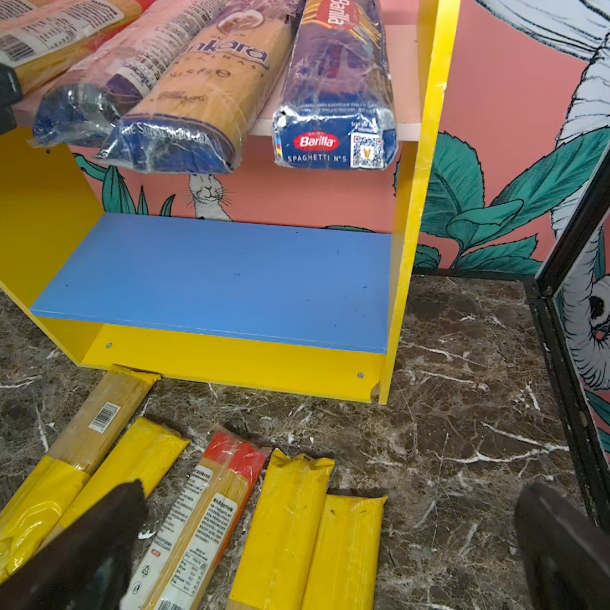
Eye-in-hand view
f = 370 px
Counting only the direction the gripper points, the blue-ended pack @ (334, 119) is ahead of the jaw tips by 16 cm.
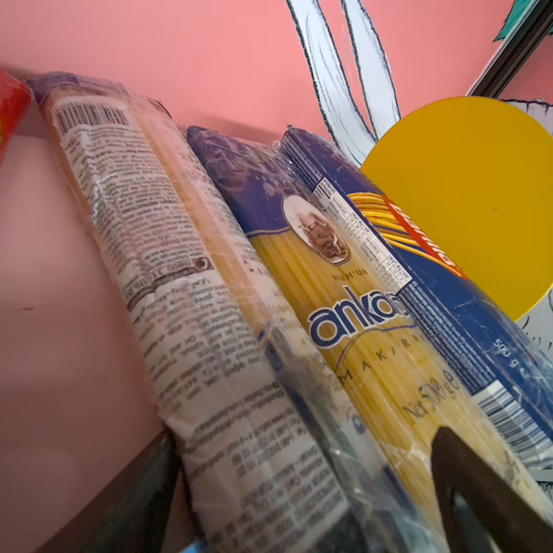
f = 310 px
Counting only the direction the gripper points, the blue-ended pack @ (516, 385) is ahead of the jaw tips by 6 cm.
